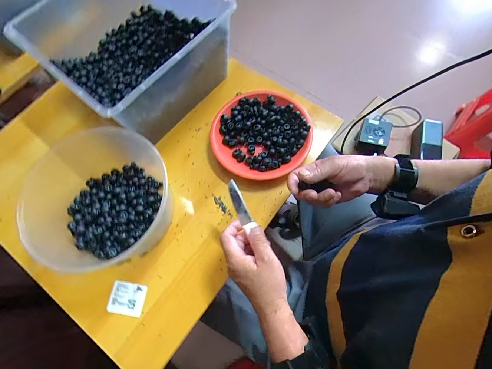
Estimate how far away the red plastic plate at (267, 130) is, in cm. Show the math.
Endpoints: (209, 135), (312, 135)
Real span: about 20.7 cm
Apparent span = 312 - 209 = 103 px
Focal length: about 240 px
Depth = focal length * real span / apparent span = 240 * 20.7 / 103 = 48.2 cm
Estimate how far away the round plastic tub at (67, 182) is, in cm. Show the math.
Endpoints: (17, 205), (174, 205)
Real span: about 27.6 cm
Apparent span = 174 - 17 = 157 px
Depth = focal length * real span / apparent span = 240 * 27.6 / 157 = 42.2 cm
